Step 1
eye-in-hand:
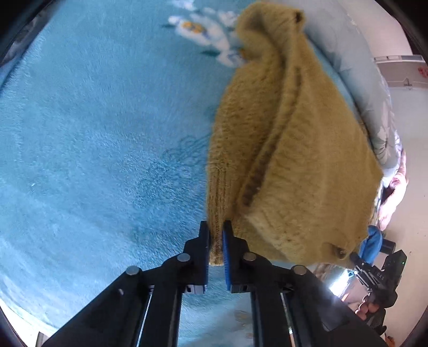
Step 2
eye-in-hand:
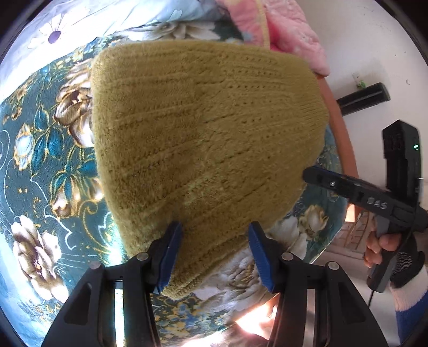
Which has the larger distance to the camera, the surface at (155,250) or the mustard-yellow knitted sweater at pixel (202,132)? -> mustard-yellow knitted sweater at pixel (202,132)
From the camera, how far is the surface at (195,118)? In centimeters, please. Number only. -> 12
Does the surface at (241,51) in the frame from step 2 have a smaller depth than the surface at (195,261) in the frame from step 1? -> No
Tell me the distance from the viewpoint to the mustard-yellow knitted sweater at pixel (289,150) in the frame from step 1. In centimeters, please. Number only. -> 12
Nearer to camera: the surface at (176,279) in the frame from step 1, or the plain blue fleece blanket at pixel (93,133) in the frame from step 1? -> surface at (176,279) in the frame from step 1
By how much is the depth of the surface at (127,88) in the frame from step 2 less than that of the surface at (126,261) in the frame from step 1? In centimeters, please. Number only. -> 2
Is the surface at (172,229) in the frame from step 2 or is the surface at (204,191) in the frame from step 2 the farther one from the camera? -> surface at (204,191) in the frame from step 2
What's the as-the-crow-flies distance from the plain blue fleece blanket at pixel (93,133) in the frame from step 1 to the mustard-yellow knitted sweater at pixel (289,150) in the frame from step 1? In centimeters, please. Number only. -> 14
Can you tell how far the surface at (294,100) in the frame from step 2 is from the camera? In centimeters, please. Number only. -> 16
